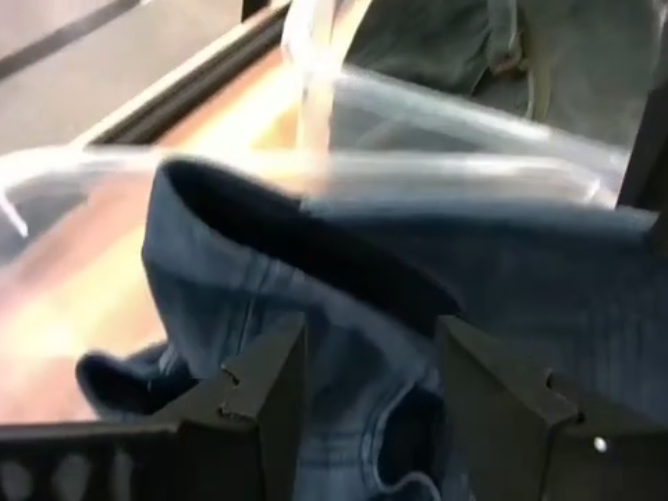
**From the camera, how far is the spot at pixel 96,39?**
Roughly 65.0 inches.

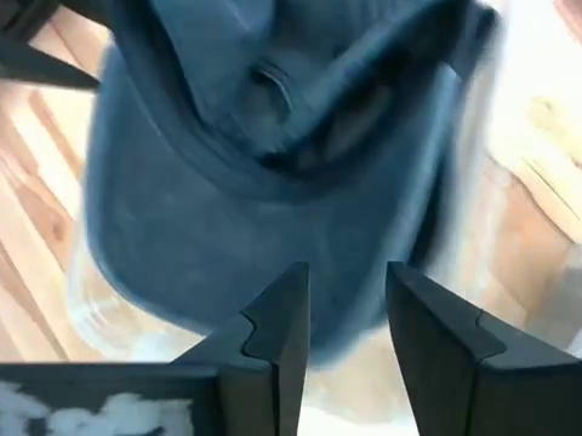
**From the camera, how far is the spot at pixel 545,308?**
Roughly 10.3 inches.

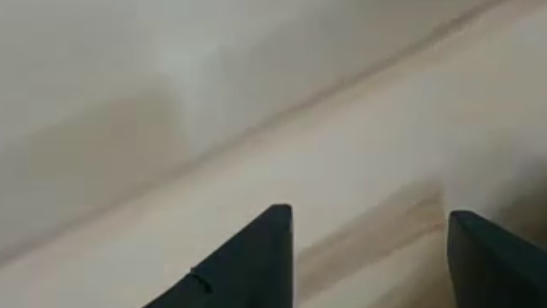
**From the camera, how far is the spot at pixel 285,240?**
Roughly 3.6 inches.

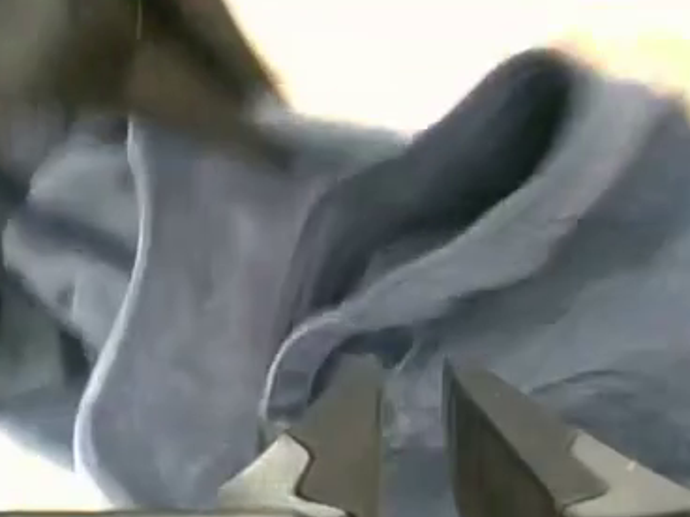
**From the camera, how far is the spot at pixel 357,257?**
Roughly 8.4 inches.

